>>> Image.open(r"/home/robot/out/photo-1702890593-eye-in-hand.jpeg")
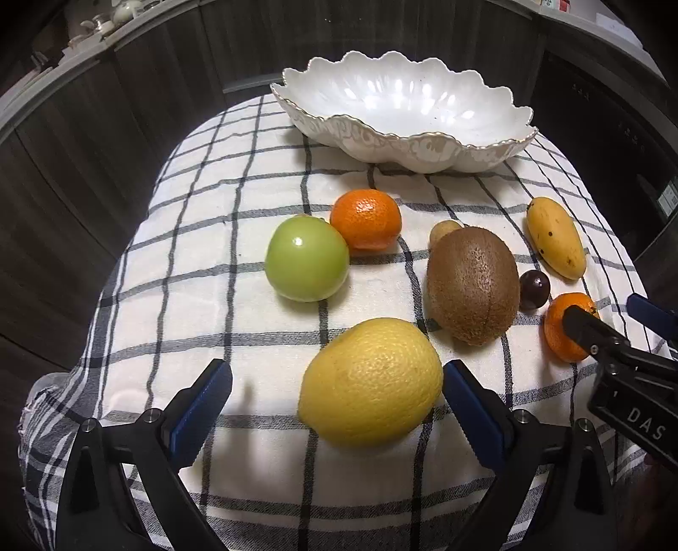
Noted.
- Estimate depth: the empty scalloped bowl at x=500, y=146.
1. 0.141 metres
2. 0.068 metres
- 1
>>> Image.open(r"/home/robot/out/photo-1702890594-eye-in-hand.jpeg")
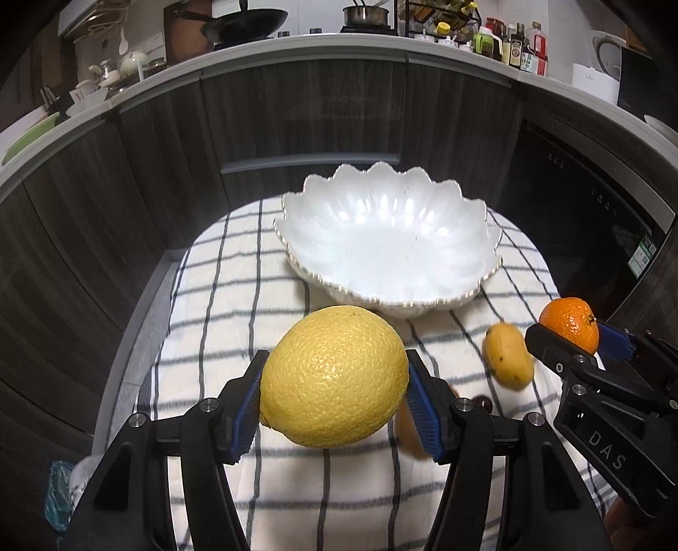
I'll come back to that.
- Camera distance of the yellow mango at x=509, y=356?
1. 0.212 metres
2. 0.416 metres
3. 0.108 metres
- 1
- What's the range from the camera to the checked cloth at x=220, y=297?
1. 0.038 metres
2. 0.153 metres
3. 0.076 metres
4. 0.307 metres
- 4
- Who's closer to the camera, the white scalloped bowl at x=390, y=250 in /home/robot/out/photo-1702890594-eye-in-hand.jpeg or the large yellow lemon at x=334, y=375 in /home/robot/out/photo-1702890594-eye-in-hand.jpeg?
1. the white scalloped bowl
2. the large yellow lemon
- 2
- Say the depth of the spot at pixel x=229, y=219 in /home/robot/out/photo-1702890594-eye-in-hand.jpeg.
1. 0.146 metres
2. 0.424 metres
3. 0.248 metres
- 2
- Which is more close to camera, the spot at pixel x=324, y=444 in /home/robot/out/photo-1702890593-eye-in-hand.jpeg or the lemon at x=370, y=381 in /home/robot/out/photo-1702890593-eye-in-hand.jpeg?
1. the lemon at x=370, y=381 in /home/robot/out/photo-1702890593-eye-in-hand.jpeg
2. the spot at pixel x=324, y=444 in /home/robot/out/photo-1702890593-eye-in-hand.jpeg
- 1
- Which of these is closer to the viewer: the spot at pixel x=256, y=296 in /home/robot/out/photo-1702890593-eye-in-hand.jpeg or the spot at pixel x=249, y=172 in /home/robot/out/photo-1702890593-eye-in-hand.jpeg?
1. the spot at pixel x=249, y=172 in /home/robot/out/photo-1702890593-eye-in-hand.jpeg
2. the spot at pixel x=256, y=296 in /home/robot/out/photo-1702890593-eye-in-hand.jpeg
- 2
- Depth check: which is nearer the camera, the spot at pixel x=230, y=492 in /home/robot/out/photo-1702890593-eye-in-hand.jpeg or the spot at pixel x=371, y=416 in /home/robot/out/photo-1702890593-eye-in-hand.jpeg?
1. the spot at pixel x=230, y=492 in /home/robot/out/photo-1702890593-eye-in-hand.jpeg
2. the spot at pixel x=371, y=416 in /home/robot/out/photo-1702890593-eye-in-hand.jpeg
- 2
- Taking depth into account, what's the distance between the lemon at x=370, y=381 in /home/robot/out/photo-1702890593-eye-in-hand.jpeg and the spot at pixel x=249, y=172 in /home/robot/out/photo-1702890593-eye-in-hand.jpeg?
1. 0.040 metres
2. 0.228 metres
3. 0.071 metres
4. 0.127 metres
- 2
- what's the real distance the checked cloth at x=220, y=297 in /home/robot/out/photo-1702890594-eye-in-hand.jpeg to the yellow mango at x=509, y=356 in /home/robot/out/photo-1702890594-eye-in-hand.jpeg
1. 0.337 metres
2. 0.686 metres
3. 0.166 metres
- 1
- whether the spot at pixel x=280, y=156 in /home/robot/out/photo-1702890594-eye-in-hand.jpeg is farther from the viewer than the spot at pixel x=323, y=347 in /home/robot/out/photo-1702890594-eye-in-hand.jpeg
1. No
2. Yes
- 2
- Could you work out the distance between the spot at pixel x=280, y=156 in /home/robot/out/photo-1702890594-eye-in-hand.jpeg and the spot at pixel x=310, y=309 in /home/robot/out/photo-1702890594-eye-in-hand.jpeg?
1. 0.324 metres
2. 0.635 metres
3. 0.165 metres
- 2
